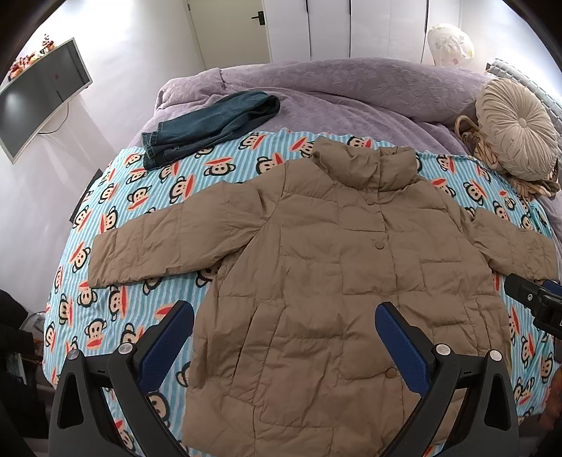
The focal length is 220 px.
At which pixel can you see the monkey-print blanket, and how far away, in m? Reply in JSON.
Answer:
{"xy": [116, 316], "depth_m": 0.316}

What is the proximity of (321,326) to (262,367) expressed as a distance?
9.5 cm

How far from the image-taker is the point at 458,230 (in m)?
0.332

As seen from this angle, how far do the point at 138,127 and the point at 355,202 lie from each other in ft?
6.167

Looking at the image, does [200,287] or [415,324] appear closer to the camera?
[415,324]

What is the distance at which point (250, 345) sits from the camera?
0.260m

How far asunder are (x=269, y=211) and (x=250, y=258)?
0.095 meters

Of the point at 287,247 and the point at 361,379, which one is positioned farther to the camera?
the point at 287,247

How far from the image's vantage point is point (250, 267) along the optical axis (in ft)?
1.065

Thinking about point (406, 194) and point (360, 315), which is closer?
point (360, 315)

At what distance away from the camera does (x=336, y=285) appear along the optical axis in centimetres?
30.0

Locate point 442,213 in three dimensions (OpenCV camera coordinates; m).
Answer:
(0.335, -0.052, 0.358)

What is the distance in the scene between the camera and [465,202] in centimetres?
40.1

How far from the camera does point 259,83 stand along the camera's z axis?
2.332 ft

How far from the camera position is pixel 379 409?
7.39 inches

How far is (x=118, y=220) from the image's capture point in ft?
1.426

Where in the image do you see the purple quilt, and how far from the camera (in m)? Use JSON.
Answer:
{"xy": [351, 88], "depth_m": 0.608}

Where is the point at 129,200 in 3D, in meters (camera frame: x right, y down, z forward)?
(-0.402, -0.098, 0.462)

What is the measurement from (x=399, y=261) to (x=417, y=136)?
0.497m

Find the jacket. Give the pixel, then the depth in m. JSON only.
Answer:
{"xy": [316, 281], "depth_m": 0.307}
